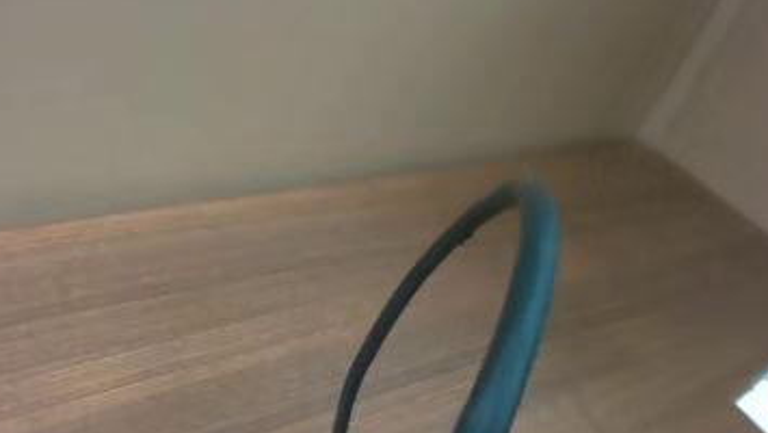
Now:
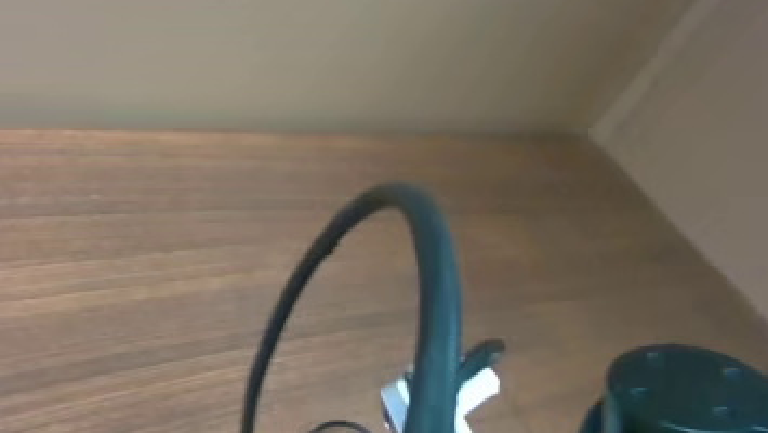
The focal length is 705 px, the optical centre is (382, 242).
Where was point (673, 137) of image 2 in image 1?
[730, 125]
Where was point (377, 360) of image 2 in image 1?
[454, 409]
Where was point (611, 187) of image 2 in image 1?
[671, 187]
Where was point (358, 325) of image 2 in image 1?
[429, 374]
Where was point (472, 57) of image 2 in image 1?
[506, 77]
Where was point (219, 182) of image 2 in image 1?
[268, 246]
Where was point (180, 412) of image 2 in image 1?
out of view
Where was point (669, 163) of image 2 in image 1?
[729, 153]
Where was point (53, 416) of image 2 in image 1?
out of view
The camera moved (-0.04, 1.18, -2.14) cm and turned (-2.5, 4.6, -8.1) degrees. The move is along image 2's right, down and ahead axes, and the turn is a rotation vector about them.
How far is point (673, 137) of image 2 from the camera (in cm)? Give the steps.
Same point in image 1: (730, 125)
Lens distortion: small
With the camera's turn undone = (730, 125) rotated by (2.5, -4.6, 8.1) degrees = (679, 143)
Shift in x = 679 - 673 = 6 px, too small to triangulate
Depth ~ 92.6 cm
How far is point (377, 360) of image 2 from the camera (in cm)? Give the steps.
Same point in image 1: (454, 409)
Lens distortion: small
With the camera's turn undone = (454, 409) rotated by (2.5, -4.6, 8.1) degrees = (375, 381)
Shift in y = 381 - 360 = 21 px
Pixels from centre = 381 - 242 = 139 px
Depth = (focal length * move down - pixels from centre * move ahead) / shift = (705 * 1.18 - 139 * (-2.14)) / 21 = (831.9 - (-297.46)) / 21 = 1129.36 / 21 = 53.8 cm
